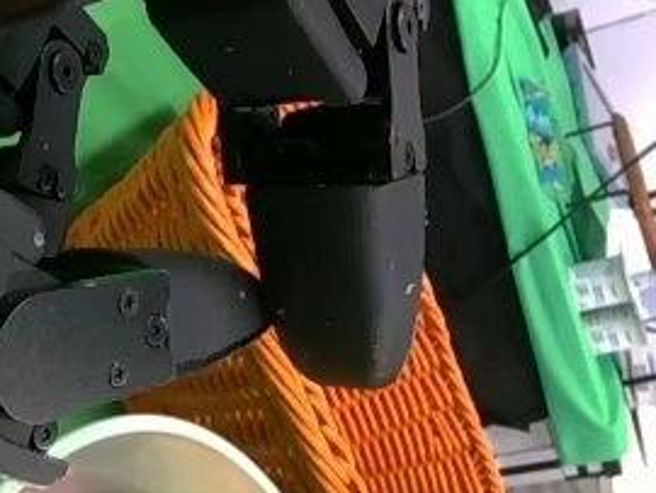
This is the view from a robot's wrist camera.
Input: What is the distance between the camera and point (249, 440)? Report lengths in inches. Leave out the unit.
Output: 12.9
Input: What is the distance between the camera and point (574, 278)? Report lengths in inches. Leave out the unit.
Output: 40.9
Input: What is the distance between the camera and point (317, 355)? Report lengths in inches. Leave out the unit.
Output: 5.7
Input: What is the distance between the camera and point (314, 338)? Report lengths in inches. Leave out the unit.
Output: 5.7
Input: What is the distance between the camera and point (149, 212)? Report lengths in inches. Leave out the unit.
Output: 12.7
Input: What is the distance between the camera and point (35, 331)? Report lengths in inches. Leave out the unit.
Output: 3.9
